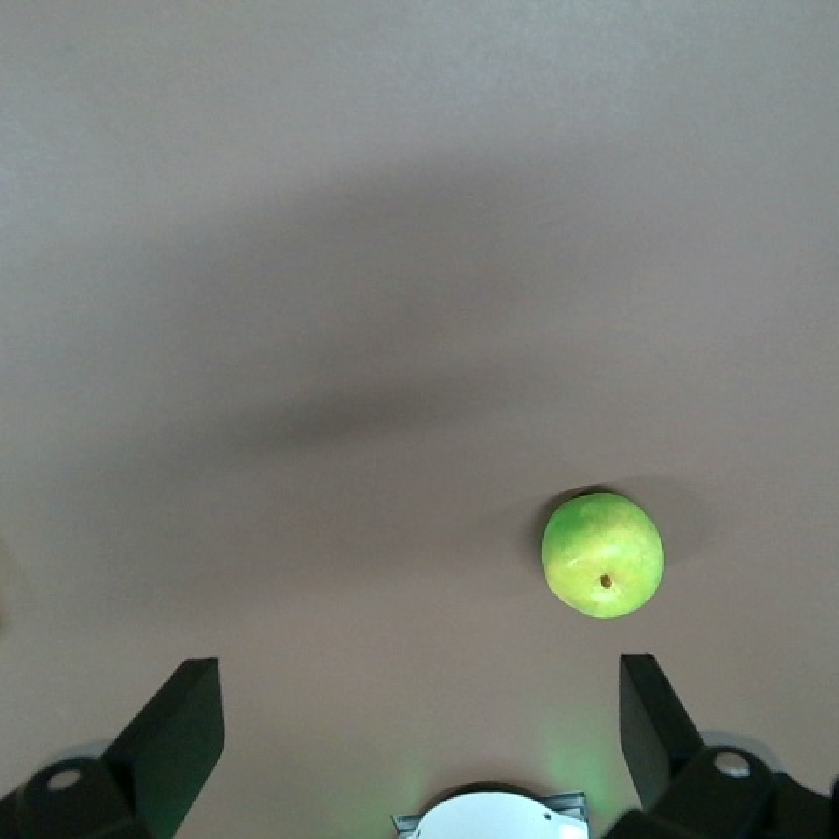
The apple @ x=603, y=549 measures 7.9 centimeters across.
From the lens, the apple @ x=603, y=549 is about 43.2 centimeters away.
